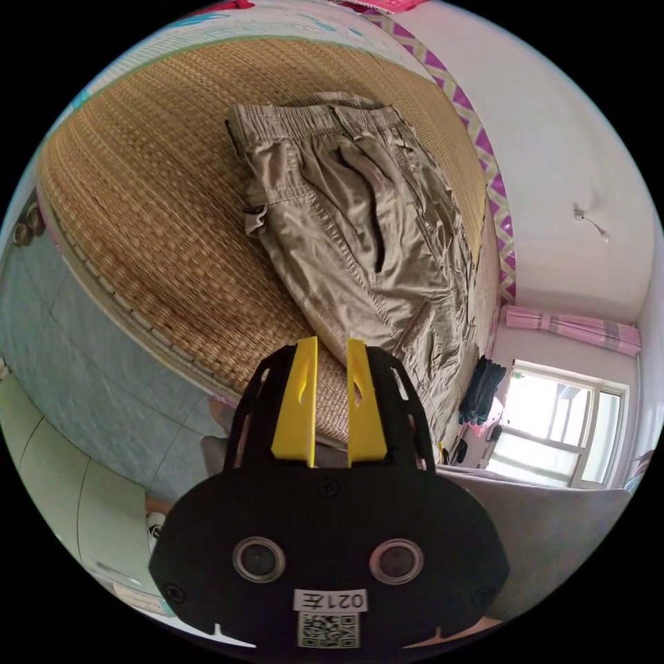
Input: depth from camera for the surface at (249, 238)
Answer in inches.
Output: 6.7 in, roughly.
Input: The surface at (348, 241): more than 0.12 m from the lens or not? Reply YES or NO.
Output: YES.
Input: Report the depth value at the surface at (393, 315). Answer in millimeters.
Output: Maybe 317 mm.
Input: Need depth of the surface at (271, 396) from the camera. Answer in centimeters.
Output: Approximately 8.1 cm.
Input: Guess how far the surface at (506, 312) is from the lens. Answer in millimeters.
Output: 2037 mm.
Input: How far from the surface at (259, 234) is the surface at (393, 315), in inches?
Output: 9.4 in
